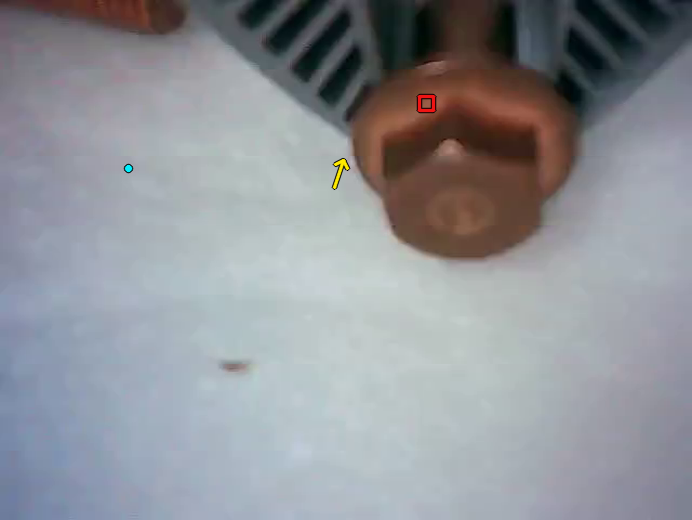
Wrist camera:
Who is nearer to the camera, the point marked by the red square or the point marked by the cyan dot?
The point marked by the red square
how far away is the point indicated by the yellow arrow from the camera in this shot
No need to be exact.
10 centimetres
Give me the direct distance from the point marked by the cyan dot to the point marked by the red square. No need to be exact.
6 centimetres
